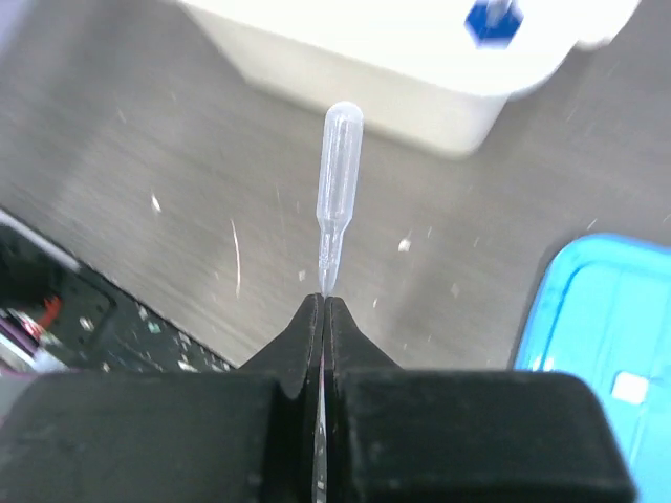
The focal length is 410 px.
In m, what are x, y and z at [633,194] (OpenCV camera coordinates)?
(0.276, -0.056, 0.370)

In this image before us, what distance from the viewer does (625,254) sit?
358mm

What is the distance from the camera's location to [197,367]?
1.404 feet

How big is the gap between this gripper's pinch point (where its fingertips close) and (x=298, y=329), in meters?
0.043

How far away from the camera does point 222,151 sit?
0.455 m

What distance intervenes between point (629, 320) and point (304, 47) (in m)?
0.350

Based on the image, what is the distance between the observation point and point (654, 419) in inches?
13.37

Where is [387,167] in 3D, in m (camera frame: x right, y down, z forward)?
(0.058, -0.090, 0.417)

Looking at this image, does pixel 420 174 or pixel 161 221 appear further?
pixel 161 221

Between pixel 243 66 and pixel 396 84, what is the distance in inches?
7.72

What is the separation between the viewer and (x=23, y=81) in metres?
0.524

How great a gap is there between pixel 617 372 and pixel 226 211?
0.399 m

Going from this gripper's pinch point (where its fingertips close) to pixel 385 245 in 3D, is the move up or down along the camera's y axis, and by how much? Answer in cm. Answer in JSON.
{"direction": "up", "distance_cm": 2.8}

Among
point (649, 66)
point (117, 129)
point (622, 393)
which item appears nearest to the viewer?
point (622, 393)

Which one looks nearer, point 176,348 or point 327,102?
point 327,102

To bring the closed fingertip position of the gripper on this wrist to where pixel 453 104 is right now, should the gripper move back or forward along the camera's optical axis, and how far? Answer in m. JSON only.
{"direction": "forward", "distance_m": 0.137}

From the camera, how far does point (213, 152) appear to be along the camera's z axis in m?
0.457

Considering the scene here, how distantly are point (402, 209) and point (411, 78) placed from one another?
0.155 meters

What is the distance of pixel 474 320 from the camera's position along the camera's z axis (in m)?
0.383

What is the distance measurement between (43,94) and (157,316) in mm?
329

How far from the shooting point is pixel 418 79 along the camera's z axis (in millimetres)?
269

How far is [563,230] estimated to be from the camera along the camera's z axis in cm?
37.8

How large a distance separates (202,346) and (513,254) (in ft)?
1.064

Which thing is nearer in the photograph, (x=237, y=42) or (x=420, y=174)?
(x=237, y=42)

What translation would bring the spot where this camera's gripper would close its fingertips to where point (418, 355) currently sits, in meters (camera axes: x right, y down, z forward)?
(0.086, 0.076, 0.239)

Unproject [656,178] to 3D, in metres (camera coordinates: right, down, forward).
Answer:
(0.295, -0.070, 0.368)

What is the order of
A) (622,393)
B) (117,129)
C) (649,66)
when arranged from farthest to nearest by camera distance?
(117,129) > (649,66) > (622,393)
